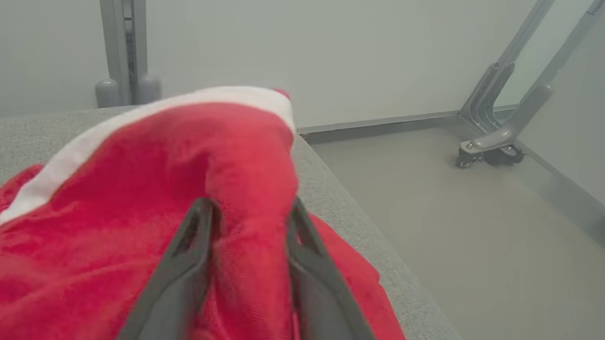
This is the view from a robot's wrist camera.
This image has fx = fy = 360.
**Please report the distance between the lens and the grey post at (x=139, y=28). Roughly is fine.**
approximately 52cm

**Estimate depth: point (x=346, y=108). Roughly is fine.**
approximately 89cm

**Depth estimate for point (x=498, y=30), please. Roughly is fine.**
approximately 92cm

**Report the depth value at point (x=44, y=43). Roughly is fine.**
approximately 46cm

**For this image, determine the depth of point (x=374, y=51). Roughly is fine.**
approximately 79cm

**Is point (x=136, y=44) set back farther from the camera than point (x=314, y=169)?**
yes

**Looking at this photo, what's the depth of point (x=218, y=35)? Roughly is fine.**
approximately 60cm

